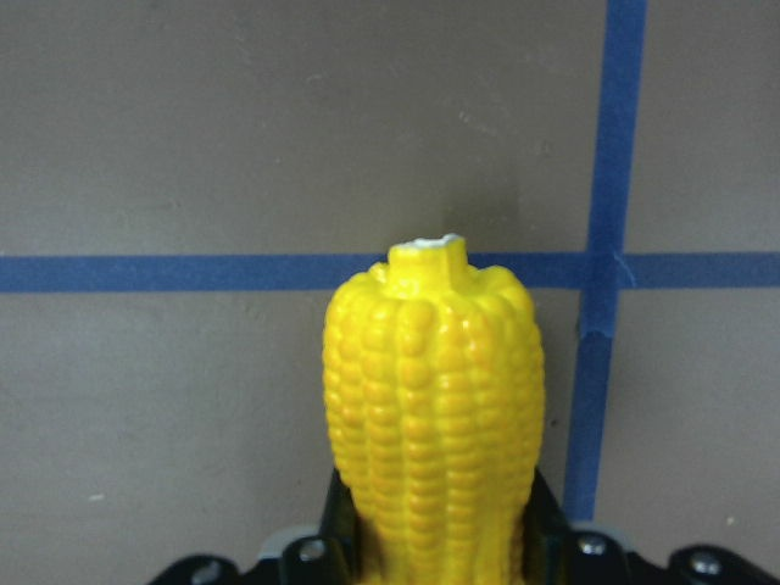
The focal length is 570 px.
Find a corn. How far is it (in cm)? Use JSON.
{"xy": [432, 352], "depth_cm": 11.0}
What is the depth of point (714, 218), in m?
0.148
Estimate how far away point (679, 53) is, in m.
0.137
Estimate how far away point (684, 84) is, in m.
0.139
